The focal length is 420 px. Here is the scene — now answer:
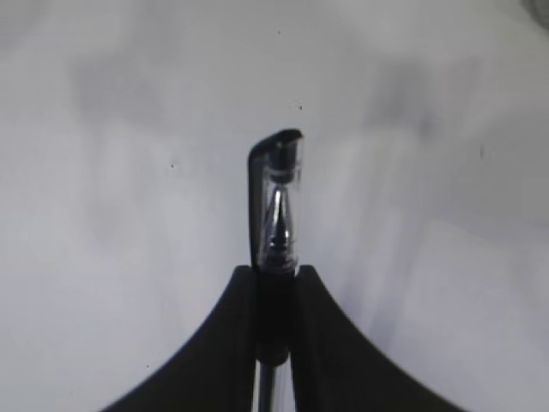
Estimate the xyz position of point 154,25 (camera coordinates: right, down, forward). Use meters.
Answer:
(-0.054, -0.073, 0.187)

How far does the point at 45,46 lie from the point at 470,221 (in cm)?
20.8

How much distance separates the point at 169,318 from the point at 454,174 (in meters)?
0.152

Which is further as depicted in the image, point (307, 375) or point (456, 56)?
point (456, 56)

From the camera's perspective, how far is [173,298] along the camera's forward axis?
8.20 inches

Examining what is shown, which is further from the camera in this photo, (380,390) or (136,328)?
(136,328)

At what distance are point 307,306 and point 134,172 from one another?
5.27 inches

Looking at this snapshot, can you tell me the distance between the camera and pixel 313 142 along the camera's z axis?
7.54 inches

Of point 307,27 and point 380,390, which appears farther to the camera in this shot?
point 307,27

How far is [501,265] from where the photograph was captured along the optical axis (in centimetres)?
19.5

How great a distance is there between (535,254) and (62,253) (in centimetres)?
22.4

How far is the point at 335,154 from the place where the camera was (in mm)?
192

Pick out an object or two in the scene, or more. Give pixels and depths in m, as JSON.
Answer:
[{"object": "pen", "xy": [276, 206], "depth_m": 0.103}]

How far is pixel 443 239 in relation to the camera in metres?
0.195

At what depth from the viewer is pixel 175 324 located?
210 mm

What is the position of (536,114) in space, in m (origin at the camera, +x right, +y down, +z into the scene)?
(0.112, -0.032, 0.183)

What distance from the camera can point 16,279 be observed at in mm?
213

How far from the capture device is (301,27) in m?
0.183
